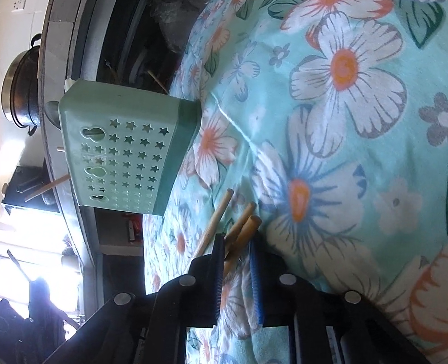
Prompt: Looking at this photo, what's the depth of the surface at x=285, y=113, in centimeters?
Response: The camera sees the surface at x=285, y=113 at a depth of 9.9 centimeters.

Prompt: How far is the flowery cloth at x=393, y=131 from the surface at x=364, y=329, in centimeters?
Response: The direct distance between the flowery cloth at x=393, y=131 and the surface at x=364, y=329 works out to 6.5 centimeters.

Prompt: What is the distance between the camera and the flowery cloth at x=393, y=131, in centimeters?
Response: Relative to the camera, the flowery cloth at x=393, y=131 sits at a depth of 5.2 centimeters.

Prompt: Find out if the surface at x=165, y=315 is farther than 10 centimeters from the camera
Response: No.

